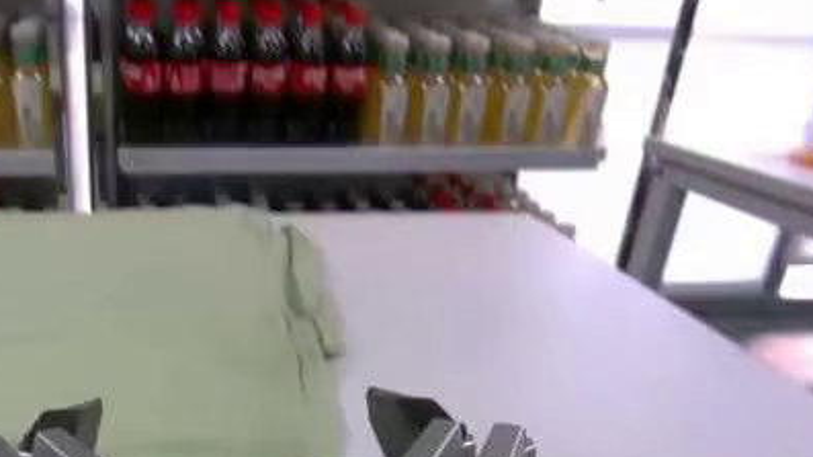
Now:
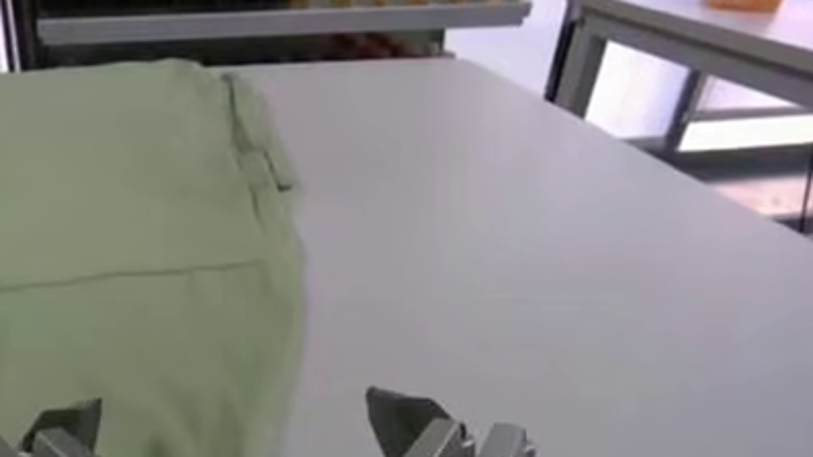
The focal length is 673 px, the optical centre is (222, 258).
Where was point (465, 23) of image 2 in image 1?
[539, 164]
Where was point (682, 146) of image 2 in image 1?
[782, 293]
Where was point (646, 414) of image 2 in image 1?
out of view
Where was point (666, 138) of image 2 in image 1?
[763, 283]
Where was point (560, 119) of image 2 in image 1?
[627, 292]
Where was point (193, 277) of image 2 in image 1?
[230, 454]
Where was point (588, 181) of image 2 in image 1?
[655, 367]
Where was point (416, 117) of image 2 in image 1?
[475, 282]
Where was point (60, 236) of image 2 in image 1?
[106, 397]
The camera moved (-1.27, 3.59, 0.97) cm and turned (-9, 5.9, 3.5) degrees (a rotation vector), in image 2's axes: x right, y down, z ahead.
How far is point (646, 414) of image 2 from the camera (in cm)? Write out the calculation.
Match in image 1: out of view, so can't triangulate
Depth by eye ≈ 26.3 cm
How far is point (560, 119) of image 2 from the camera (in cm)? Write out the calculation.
Match in image 1: (627, 292)
Lens distortion: small
With the camera's turn undone = (627, 292) rotated by (9, -5.9, -3.5) degrees = (538, 165)
Shift in y = 165 − 119 = 46 px
Pixels from centre = 165 − 258 = -93 px
Depth = (focal length × move down − pixels from centre × move ahead) / shift = (673 × 3.59 − (-93) × 0.97) / 46 = (2416.07 − (-90.21)) / 46 = 2506.28 / 46 = 54.5 cm
